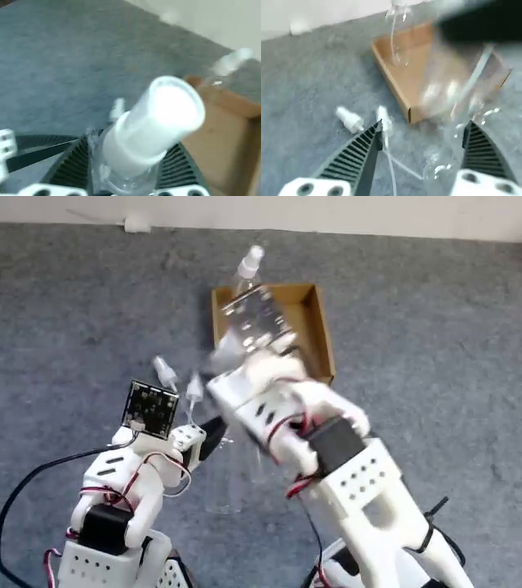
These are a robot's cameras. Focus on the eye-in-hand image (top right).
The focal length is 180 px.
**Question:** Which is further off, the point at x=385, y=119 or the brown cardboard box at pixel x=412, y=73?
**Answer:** The brown cardboard box at pixel x=412, y=73

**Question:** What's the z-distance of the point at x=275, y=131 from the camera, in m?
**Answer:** 0.267 m

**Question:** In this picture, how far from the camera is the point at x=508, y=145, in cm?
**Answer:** 22.8 cm

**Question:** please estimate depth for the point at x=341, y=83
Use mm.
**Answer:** 310 mm

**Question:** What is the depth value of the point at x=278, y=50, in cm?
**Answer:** 37.4 cm

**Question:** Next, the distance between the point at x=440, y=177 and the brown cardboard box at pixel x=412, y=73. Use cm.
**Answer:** 16.3 cm

